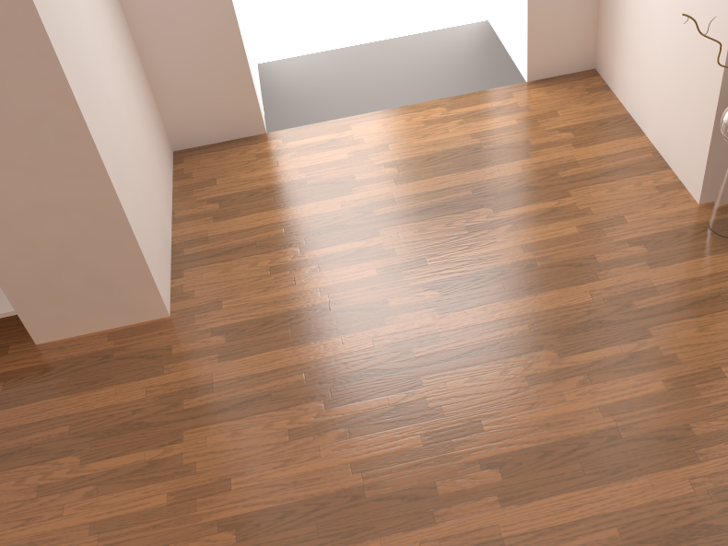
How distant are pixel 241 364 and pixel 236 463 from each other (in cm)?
41

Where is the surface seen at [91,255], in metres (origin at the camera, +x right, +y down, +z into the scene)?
(-0.94, -0.06, 2.87)

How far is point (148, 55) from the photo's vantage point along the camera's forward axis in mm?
3598

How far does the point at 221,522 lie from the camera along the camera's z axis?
2.45 metres

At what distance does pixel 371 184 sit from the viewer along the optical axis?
11.6 ft

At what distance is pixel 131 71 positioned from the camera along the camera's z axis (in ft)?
11.0

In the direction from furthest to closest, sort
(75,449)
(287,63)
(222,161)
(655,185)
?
(287,63) > (222,161) > (655,185) > (75,449)

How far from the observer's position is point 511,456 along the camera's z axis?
2.47 meters

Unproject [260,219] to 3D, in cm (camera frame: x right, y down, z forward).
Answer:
(-44, -23, 347)

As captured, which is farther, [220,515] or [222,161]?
[222,161]

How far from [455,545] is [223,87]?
7.72 ft

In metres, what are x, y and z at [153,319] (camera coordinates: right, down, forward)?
(-0.79, 0.18, 3.12)

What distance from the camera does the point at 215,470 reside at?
2.59 meters

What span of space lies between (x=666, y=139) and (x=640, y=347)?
1.08 m

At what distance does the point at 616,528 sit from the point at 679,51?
1.83 m

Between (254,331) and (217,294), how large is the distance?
273 mm

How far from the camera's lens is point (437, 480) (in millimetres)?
2450

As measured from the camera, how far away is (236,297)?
3.14 meters

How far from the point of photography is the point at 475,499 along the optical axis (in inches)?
93.9

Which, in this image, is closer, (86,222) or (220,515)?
(220,515)

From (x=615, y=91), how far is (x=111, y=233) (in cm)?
237

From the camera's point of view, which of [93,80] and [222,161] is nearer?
[93,80]

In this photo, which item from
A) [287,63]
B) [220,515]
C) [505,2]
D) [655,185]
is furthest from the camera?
[287,63]
